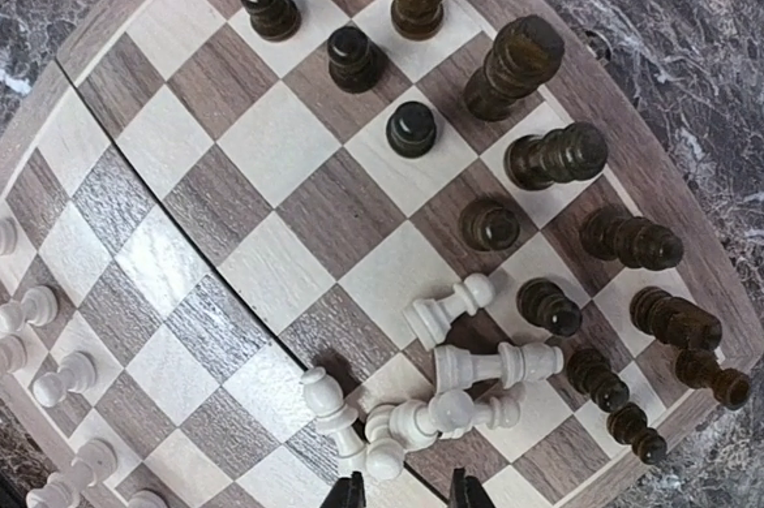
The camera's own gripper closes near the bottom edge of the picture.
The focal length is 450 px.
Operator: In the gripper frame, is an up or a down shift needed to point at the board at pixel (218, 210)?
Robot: up
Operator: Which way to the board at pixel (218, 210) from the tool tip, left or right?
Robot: left
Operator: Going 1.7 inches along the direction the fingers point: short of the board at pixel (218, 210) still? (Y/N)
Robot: Y
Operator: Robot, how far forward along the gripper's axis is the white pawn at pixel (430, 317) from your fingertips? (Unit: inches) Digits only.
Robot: 1.9
